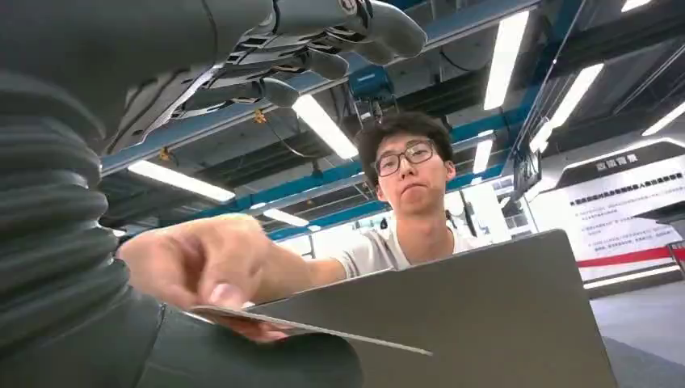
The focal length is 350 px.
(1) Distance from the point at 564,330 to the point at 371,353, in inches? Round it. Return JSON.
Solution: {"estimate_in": 6}
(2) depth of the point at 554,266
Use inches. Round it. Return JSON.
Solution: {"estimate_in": 10}
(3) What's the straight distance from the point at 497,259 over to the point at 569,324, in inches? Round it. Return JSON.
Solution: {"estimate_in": 3}
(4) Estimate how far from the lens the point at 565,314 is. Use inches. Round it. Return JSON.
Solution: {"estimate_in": 10}
